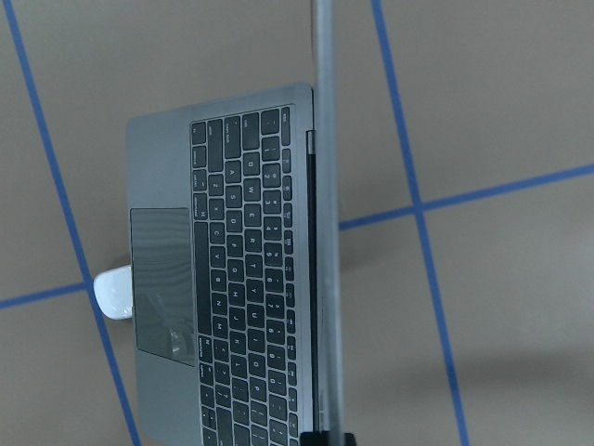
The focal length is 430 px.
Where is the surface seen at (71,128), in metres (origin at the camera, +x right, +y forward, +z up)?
(-0.262, 0.498, 0.111)

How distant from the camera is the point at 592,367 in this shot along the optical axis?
0.496 meters

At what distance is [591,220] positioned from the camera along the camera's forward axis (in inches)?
18.86

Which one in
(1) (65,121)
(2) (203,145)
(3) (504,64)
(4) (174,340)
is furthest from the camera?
(1) (65,121)

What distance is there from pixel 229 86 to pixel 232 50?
1.55 inches

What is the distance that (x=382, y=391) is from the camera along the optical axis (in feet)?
1.668

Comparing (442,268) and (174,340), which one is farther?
(442,268)

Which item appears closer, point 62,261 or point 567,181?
point 567,181

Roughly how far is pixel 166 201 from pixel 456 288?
1.146ft

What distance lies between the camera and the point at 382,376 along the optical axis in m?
0.507

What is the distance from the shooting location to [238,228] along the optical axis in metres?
0.265

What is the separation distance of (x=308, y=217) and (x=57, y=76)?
1.358 ft

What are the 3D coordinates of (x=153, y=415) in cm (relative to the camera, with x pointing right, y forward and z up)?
(-10.5, 31.4, -13.9)

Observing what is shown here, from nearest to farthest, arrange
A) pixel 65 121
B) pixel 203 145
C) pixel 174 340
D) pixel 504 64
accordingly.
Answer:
pixel 203 145 → pixel 174 340 → pixel 504 64 → pixel 65 121

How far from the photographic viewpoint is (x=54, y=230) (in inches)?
20.19

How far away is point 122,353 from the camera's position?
0.525 m

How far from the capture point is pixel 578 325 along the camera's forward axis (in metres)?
0.492

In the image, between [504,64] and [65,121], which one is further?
[65,121]

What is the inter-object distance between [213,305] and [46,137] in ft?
1.181

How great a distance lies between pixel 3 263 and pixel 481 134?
580mm

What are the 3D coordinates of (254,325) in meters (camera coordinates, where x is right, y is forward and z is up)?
(-0.025, 0.260, -0.061)

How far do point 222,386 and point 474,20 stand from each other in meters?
0.443

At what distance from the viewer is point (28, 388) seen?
1.763 feet
